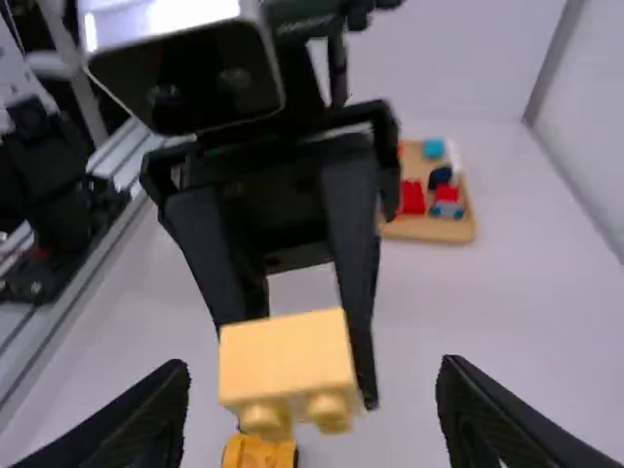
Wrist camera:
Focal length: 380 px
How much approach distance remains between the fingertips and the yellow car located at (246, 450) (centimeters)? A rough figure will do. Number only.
13
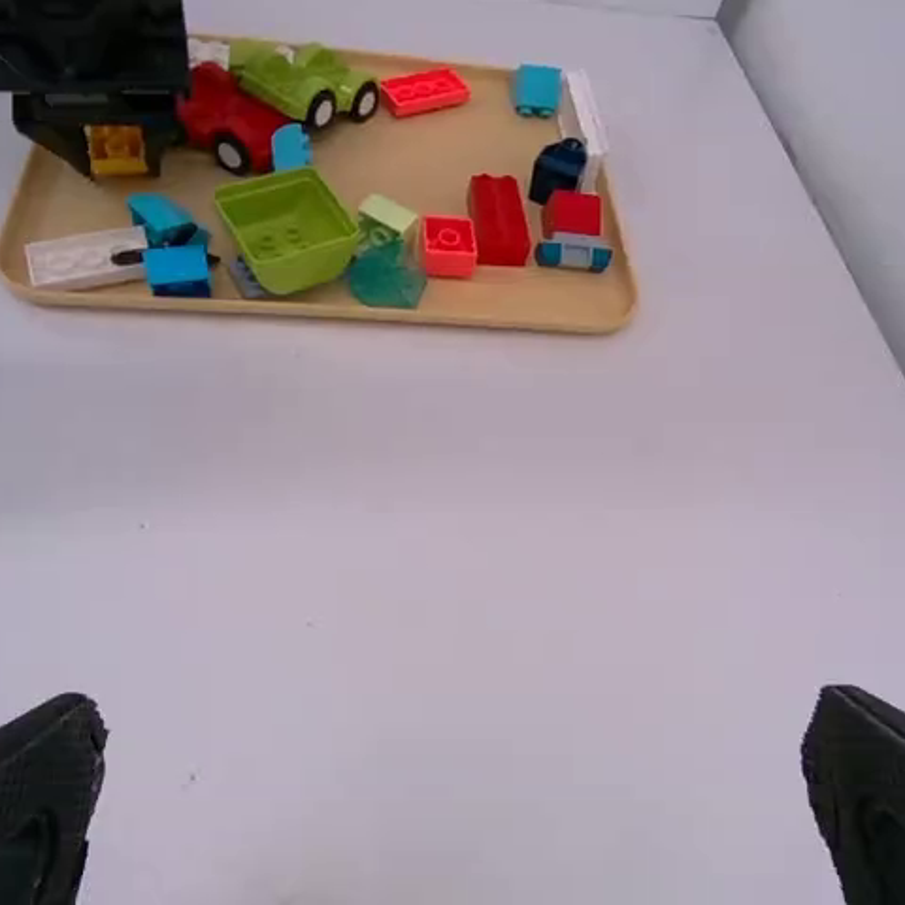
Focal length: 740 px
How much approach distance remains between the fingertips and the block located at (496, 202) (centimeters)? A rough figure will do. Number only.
43
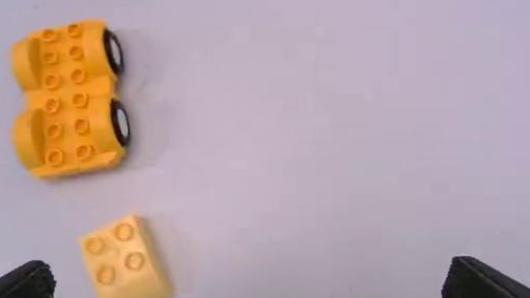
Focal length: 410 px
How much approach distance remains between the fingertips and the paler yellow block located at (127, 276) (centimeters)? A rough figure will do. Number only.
8
